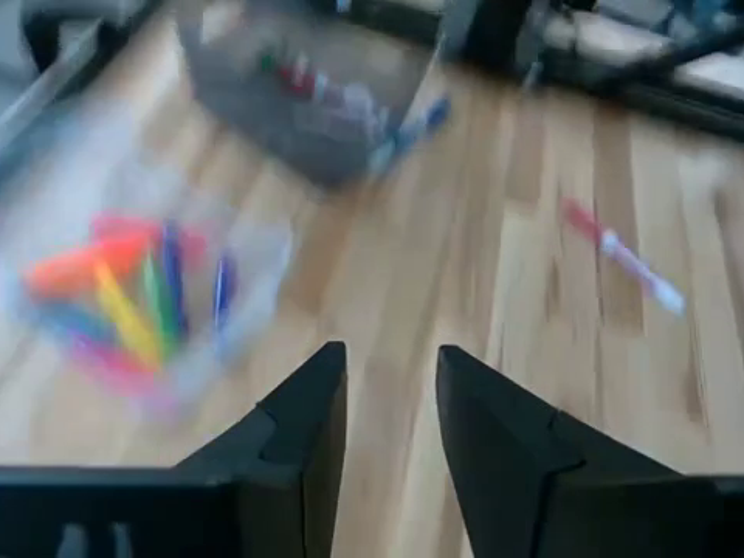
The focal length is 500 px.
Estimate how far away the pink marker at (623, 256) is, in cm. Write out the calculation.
Physical size ≈ 14.4 cm
Endpoints: (562, 201), (682, 309)
Size in pixels = sqrt((682 - 562)^2 + (309 - 201)^2) = 161 px
Distance from the camera = focal length * physical size / size in pixels = 500 * 14.4 / 161 = 44.7 cm
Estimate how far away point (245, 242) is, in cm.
42.0
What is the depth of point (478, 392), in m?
0.082
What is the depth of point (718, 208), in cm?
51.9
